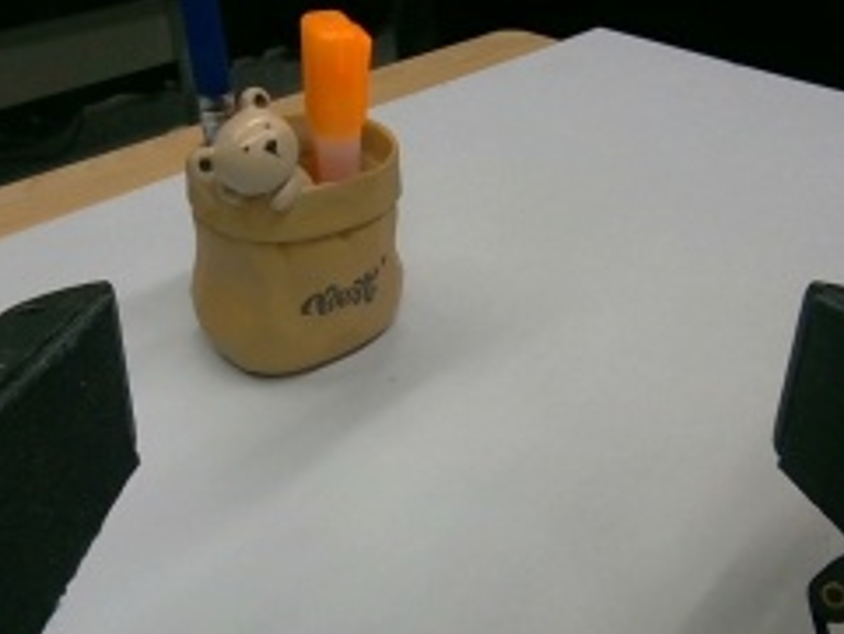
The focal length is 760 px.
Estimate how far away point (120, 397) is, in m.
0.093
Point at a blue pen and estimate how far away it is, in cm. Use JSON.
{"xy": [204, 22], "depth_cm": 22.9}
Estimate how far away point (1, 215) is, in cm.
43.5
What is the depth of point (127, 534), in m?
0.239
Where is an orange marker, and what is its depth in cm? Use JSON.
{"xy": [334, 82], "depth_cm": 24.7}
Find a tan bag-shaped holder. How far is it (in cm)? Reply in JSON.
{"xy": [295, 278], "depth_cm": 27.0}
